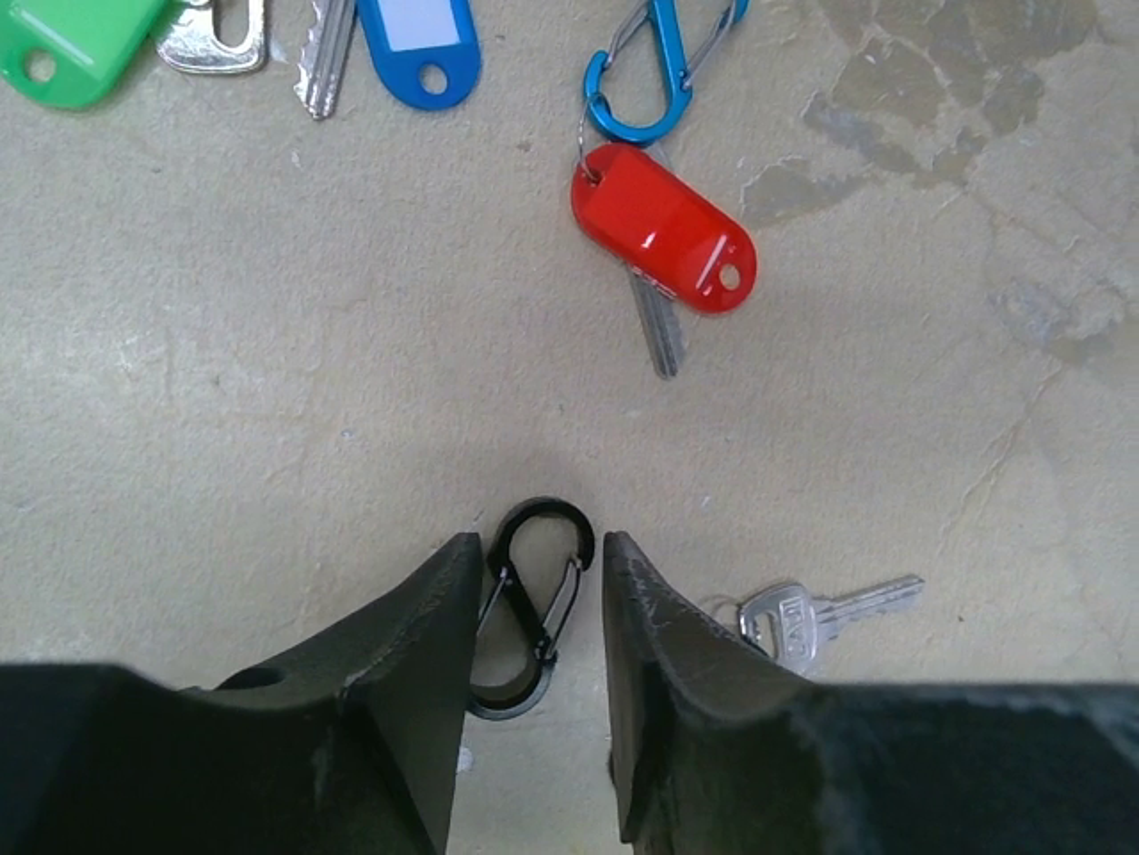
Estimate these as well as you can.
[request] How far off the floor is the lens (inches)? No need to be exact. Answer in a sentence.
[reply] The lens's height over the floor is 6in.
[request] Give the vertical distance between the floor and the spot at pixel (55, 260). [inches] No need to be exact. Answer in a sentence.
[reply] Measured up from the floor, the spot at pixel (55, 260) is at 0in.
